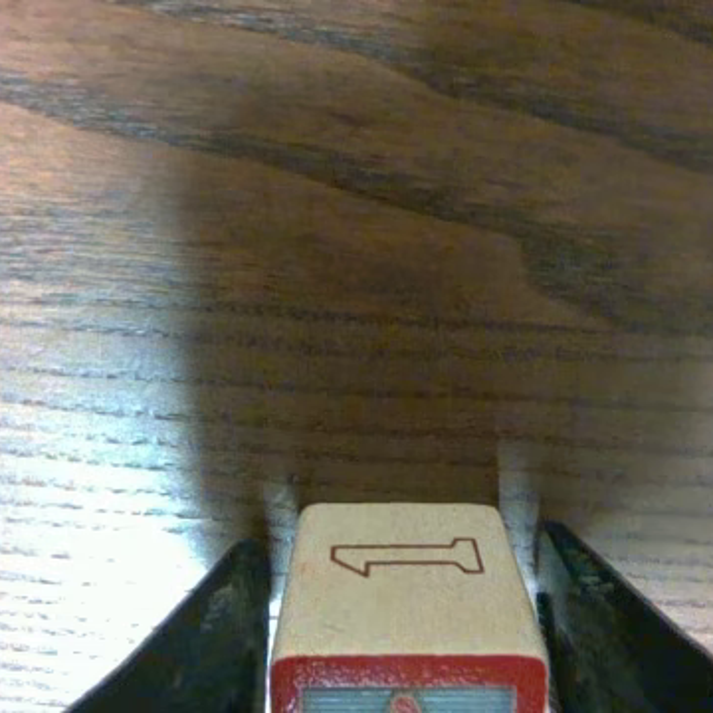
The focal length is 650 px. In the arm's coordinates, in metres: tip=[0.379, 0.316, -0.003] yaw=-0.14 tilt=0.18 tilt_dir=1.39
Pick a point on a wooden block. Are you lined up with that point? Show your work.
Wooden block: pixel (401, 597)
Going straight down, the gripper lands at: (382, 588)
Gap right in the image ≈ 0.003 m
Gap up in the image ≈ 0.009 m
Image right, in the arm's axes = (cos(yaw), sin(yaw)) = (cos(-0.14), sin(-0.14)) = (0.990, -0.140)
Image up, in the arm's axes = (-sin(yaw), cos(yaw)) = (0.140, 0.990)
Move = gap right * image right + gap up * image up = 0.003 * (0.990, -0.140) + 0.009 * (0.140, 0.990) = (0.004, 0.008) m
Goal = tip + move = (0.379, 0.316) + (0.004, 0.008) = (0.383, 0.324) m
Length of the move = sqrt(0.004^2 + 0.008^2) = 0.009 m
Lined up (within 0.02 m)? 0.009 < 0.02, so yes
